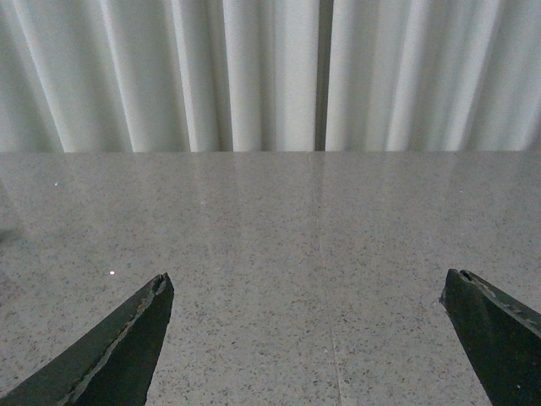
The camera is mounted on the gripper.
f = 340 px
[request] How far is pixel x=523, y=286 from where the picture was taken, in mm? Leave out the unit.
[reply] 321
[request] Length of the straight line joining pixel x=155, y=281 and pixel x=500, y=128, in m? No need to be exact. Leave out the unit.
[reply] 0.75
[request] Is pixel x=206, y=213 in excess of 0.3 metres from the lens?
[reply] yes
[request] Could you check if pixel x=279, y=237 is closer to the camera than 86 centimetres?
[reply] yes
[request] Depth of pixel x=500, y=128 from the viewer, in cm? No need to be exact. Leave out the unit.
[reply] 64
